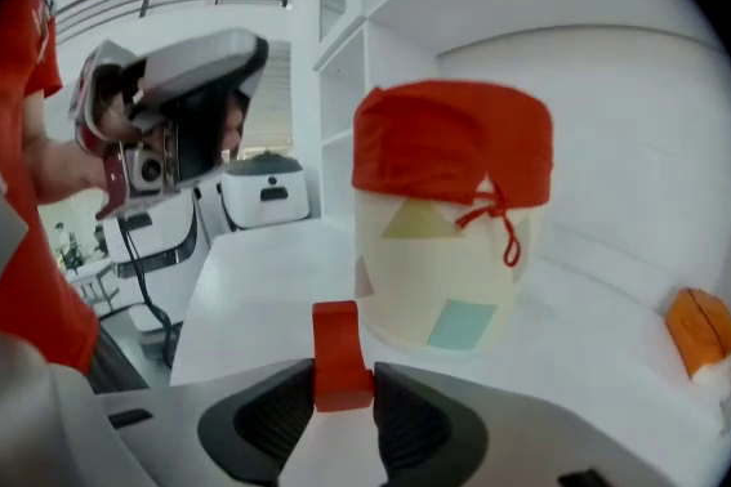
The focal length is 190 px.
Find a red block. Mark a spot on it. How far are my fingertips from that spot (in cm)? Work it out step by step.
Where the fingertips would meet: at (340, 353), depth ≈ 10.7 cm
Red block: at (341, 357), depth ≈ 10.6 cm
Ahead = object depth - fingertip depth = 10.6 - 10.7 = -0.1 cm
Right of the fingertips ≈ 0.1 cm
Down from the fingertips ≈ 0.2 cm
Straight-line distance = √(ahead² + right² + down²) = √((-0.1)² + 0.1² + 0.2²) = 0.2 cm
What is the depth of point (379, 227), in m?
0.134
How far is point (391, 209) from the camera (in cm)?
12.1
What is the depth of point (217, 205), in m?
1.233
